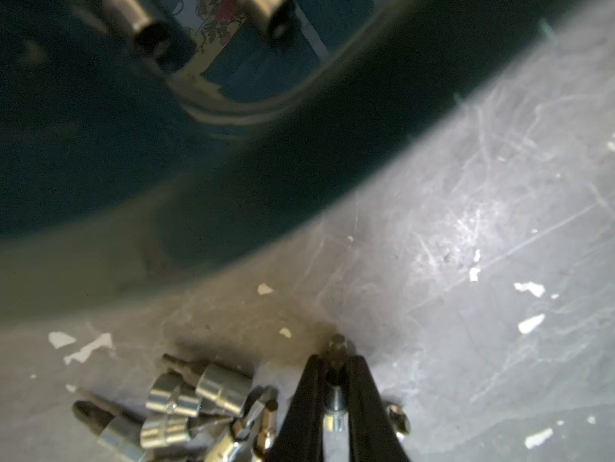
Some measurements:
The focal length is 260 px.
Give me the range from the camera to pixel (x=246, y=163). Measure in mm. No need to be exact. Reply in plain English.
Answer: 82 mm or so.
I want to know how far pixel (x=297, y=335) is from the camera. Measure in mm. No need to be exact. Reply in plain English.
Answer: The depth is 99 mm.
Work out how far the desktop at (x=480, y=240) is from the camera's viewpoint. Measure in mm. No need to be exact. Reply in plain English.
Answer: It's 82 mm away.
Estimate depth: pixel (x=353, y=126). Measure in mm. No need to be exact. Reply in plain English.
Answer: 76 mm.
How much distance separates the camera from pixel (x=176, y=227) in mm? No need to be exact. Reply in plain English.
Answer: It's about 91 mm away.
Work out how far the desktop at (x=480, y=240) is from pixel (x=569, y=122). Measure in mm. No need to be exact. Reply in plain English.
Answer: 41 mm
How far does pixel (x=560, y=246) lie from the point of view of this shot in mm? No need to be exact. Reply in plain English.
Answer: Close to 80 mm.
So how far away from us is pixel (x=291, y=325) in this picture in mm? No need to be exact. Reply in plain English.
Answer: 98 mm from the camera.
